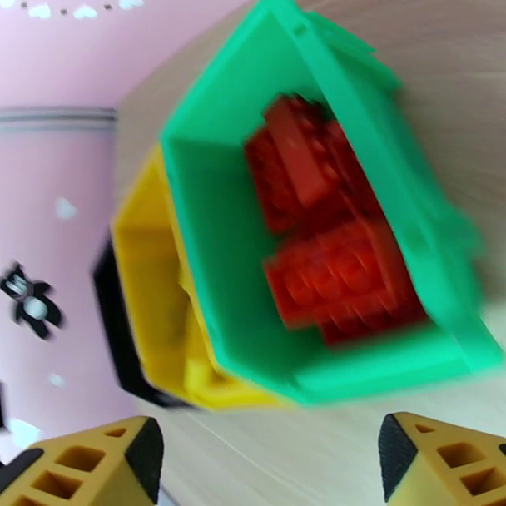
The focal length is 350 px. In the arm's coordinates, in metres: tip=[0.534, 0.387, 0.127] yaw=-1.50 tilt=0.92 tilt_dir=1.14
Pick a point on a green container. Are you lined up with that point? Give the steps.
Green container: pixel (283, 50)
Where the gripper would land, going straight down: (395, 369)
Gap right in the image ≈ -0.046 m
Gap up in the image ≈ 0.144 m
Image right, in the arm's axes = (cos(yaw), sin(yaw)) = (cos(-1.50), sin(-1.50)) = (0.071, -0.997)
Image up, in the arm's axes = (-sin(yaw), cos(yaw)) = (0.997, 0.071)
Move = gap right × image right + gap up × image up = -0.046 × (0.071, -0.997) + 0.144 × (0.997, 0.071) = (0.140, 0.056) m
Target = tip + move = (0.534, 0.387) + (0.140, 0.056) = (0.674, 0.443) m
Distance to move = √(0.140² + 0.056²) = 0.151 m
Lined up (within 0.02 m)? 0.151 ≥ 0.02, so no
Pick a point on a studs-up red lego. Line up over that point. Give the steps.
Studs-up red lego: pixel (341, 280)
Where the gripper would land, going straight down: (395, 369)
Gap right in the image ≈ -0.027 m
Gap up in the image ≈ 0.036 m
Image right, in the arm's axes = (cos(yaw), sin(yaw)) = (cos(-1.50), sin(-1.50)) = (0.071, -0.997)
Image up, in the arm's axes = (-sin(yaw), cos(yaw)) = (0.997, 0.071)
Move = gap right × image right + gap up × image up = -0.027 × (0.071, -0.997) + 0.036 × (0.997, 0.071) = (0.034, 0.029) m
Target = tip + move = (0.534, 0.387) + (0.034, 0.029) = (0.568, 0.416) m
Distance to move = √(0.034² + 0.029²) = 0.045 m
Lined up to begin with (within 0.02 m)? 0.045 ≥ 0.02, so no
